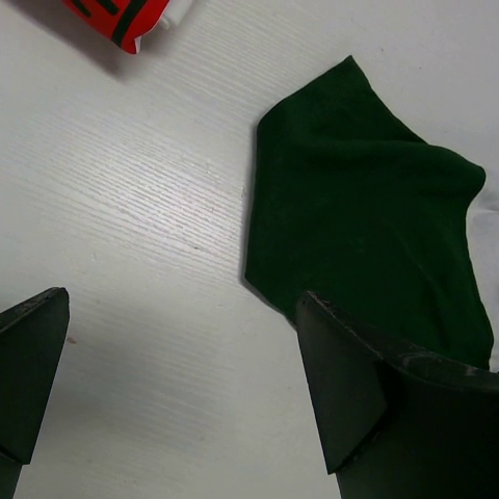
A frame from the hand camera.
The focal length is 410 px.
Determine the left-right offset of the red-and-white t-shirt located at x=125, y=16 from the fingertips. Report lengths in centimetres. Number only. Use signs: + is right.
-3.4
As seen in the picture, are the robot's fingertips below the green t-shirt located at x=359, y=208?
yes
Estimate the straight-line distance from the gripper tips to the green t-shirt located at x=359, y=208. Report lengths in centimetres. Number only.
20.8
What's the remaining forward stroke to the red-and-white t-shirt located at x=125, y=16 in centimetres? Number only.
15.8
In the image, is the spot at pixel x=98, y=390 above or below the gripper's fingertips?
below
